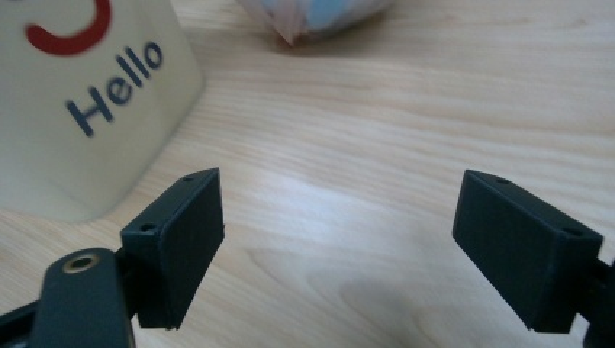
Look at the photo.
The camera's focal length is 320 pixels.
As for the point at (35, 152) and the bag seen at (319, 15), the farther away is the bag seen at (319, 15).
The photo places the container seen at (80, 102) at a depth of 15.2 cm.
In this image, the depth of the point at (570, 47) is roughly 19.8 cm.
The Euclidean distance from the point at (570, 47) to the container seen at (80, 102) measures 28.5 cm.
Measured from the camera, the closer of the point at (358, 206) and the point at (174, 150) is the point at (358, 206).
